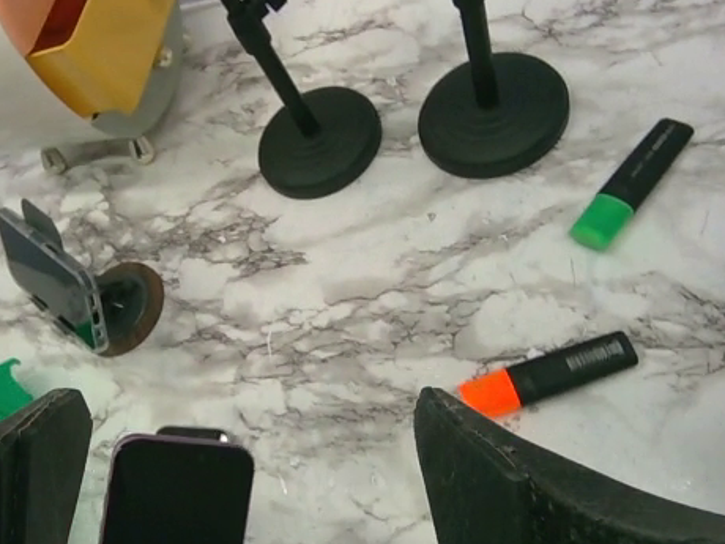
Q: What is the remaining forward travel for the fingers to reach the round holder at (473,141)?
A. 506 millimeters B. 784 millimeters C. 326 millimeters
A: C.
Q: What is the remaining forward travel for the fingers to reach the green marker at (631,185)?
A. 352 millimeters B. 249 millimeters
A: B.
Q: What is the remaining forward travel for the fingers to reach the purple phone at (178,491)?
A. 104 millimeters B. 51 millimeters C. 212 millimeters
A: B.
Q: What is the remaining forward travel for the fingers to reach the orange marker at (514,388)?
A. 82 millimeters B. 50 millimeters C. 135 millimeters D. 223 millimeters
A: C.
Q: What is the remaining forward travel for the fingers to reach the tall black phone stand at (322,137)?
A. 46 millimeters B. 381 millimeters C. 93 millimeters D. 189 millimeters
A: B.
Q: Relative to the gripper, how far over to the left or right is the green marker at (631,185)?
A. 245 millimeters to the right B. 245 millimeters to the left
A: A.
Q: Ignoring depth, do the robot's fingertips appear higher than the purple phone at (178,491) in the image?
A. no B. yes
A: B.
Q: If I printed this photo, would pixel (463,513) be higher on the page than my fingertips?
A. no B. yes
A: A.
